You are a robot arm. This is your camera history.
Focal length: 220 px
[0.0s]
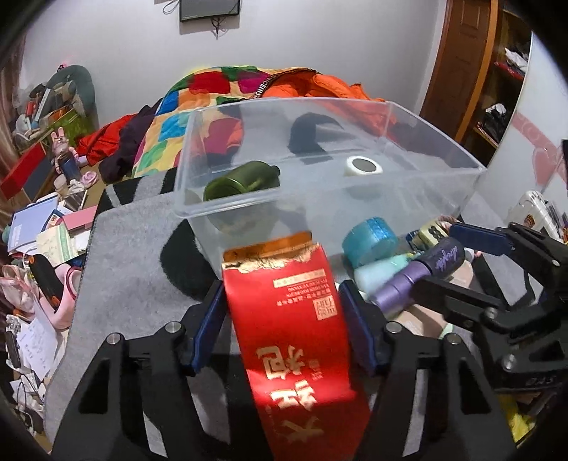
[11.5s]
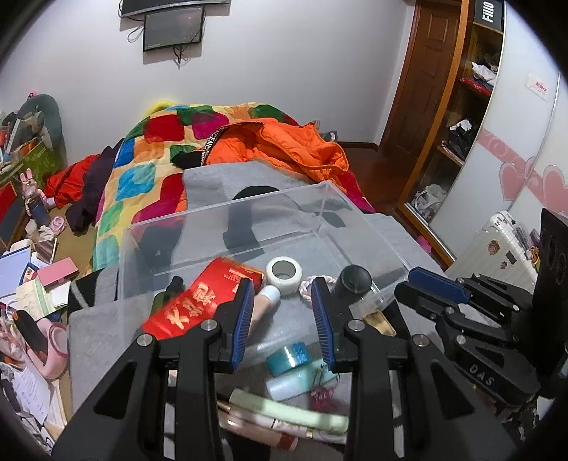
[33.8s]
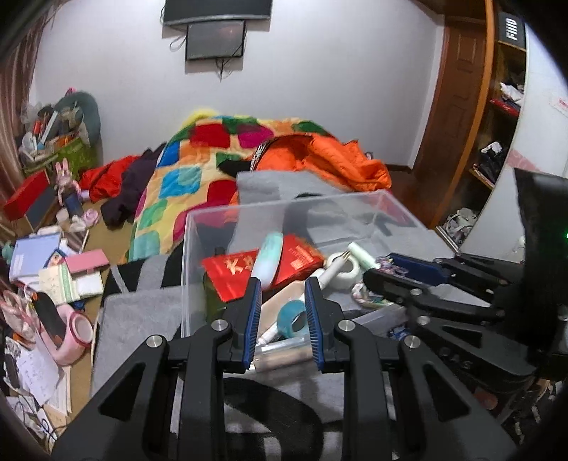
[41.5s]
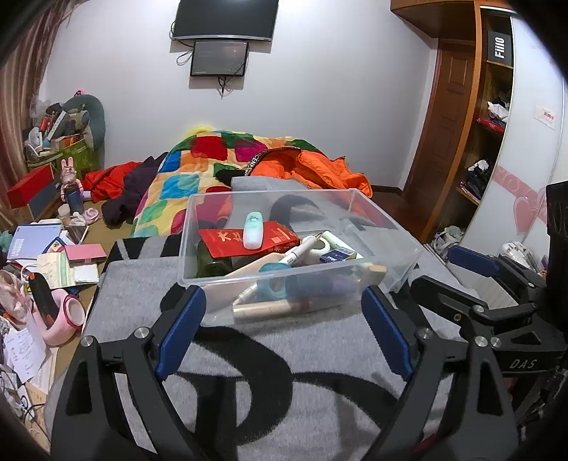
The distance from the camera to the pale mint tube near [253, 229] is 27 cm.
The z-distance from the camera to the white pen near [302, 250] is 26 cm.
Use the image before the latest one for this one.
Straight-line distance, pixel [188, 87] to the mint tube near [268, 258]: 160 cm.
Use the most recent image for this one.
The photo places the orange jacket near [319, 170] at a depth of 56 cm.
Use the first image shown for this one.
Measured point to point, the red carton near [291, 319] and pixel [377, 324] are 4 cm apart.
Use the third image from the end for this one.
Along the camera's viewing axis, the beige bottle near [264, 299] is 20 cm out.
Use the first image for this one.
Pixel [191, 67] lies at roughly 115 cm from the camera.
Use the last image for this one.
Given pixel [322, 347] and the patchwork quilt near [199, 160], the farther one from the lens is the patchwork quilt near [199, 160].
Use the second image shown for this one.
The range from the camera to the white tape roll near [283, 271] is 24 cm.
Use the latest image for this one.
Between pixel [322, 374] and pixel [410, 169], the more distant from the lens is pixel [410, 169].
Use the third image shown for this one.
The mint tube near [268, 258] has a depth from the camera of 22 cm.
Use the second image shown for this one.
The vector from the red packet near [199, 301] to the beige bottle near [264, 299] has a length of 6 cm.
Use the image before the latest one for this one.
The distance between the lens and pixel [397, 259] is 16 cm.
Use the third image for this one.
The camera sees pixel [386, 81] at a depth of 150 cm.
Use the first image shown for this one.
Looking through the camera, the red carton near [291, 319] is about 10 cm away.
